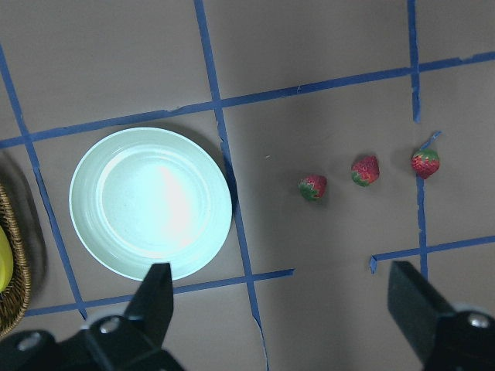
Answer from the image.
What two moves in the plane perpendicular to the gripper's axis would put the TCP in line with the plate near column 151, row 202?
left by 148 mm, down by 47 mm
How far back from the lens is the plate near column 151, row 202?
approximately 459 mm
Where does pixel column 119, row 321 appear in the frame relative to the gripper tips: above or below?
below
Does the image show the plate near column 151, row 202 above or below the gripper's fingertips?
above
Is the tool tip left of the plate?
no
